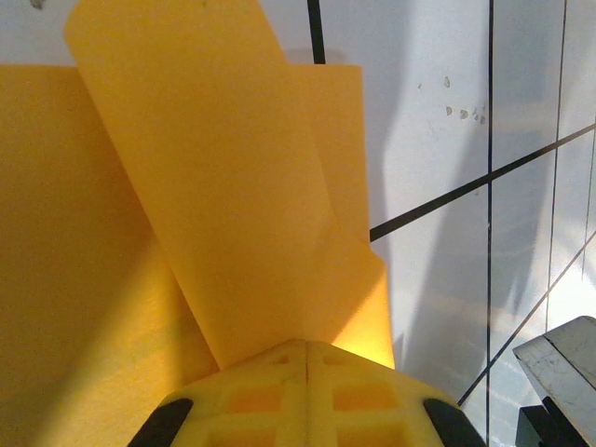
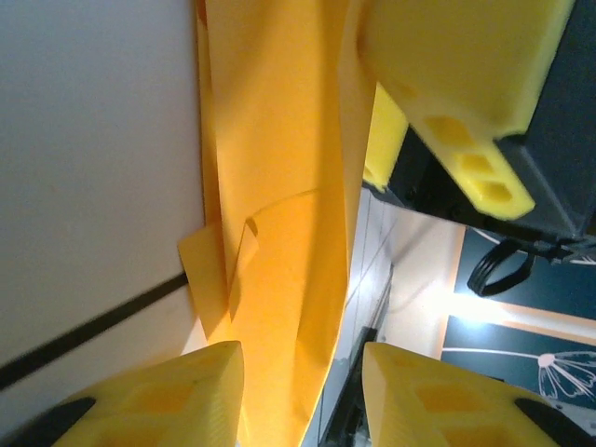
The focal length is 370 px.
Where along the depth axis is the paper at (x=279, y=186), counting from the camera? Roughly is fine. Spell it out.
Four inches
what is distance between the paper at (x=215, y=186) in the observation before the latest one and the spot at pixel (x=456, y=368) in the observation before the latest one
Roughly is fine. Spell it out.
Six inches
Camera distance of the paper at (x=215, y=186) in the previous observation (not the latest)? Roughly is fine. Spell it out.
Three inches
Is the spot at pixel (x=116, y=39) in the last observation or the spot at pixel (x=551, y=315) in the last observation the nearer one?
The spot at pixel (x=116, y=39) in the last observation
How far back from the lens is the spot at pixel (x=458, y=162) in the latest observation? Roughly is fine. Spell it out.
Four inches
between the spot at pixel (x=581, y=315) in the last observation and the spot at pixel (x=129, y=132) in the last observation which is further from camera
The spot at pixel (x=581, y=315) in the last observation
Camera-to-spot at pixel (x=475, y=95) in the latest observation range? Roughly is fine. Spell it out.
Three inches
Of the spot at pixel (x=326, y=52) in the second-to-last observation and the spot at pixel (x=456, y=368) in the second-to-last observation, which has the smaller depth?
The spot at pixel (x=326, y=52) in the second-to-last observation
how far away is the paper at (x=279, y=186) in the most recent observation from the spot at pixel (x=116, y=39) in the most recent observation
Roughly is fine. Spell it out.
Two inches
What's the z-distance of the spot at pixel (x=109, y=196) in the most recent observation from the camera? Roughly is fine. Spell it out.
Three inches
